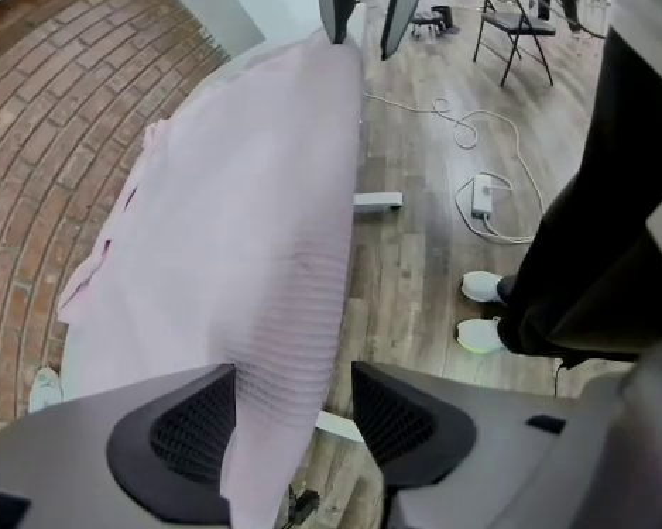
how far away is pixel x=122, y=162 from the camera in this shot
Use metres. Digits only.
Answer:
0.368
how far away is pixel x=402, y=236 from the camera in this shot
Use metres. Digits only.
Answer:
0.895
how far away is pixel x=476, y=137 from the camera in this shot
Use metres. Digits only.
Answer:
0.942
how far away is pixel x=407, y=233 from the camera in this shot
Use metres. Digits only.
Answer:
0.893
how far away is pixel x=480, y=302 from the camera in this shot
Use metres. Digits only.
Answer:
0.708
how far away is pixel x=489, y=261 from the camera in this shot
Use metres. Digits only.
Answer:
0.742
